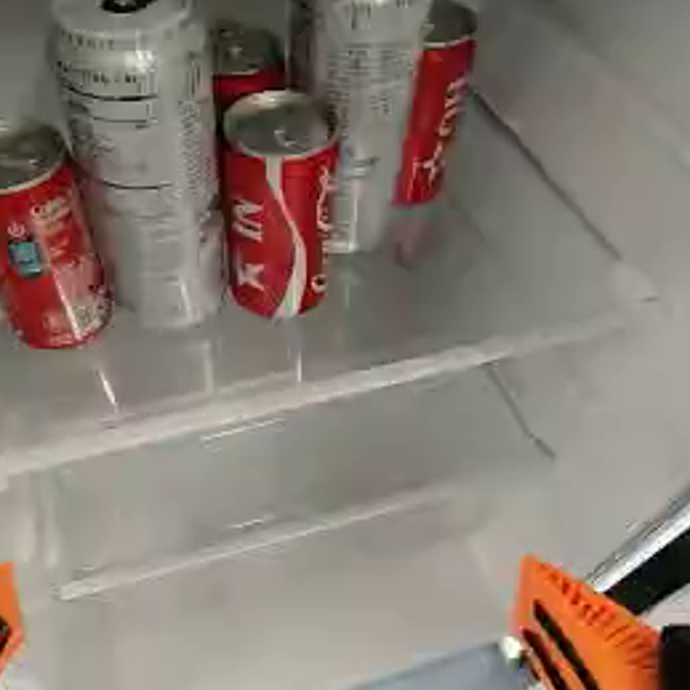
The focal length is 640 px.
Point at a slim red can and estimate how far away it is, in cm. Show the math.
Pixel: (281, 134)
Opposite edges: (279, 91), (279, 318)
Span in pixels = 318 - 91 = 227 px
Real span ≈ 11.2 cm
Distance = focal length * real span / span in pixels = 640 * 11.2 / 227 = 31.6 cm
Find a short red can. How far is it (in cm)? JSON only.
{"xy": [451, 33], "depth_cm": 34.2}
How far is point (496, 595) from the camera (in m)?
0.657
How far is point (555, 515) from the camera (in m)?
0.532
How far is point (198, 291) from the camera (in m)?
0.338
